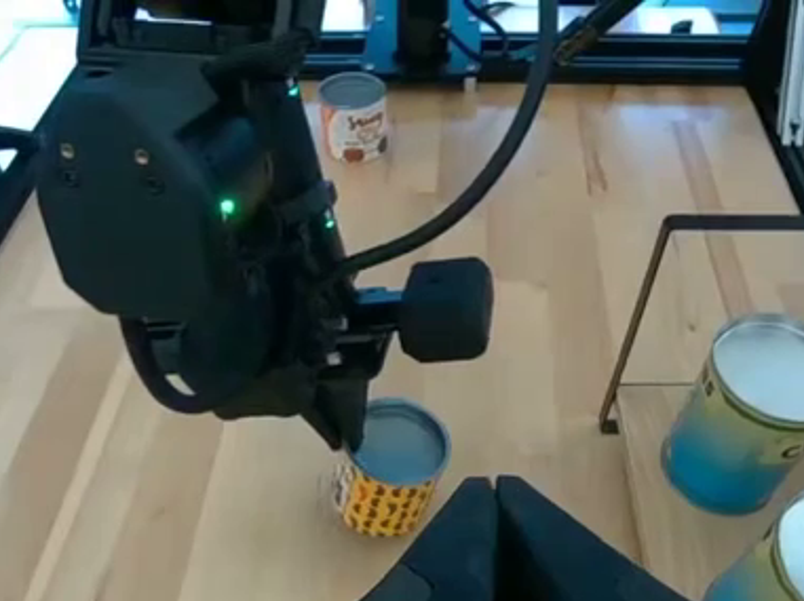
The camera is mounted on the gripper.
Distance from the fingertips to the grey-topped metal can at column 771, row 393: 0.266 m.
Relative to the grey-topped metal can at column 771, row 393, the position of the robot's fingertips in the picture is lower.
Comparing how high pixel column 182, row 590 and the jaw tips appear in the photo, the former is lower.
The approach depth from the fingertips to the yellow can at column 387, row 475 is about 0.262 m.
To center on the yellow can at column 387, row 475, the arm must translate left.
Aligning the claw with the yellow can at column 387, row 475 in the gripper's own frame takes 0.033 m left and 0.130 m down.
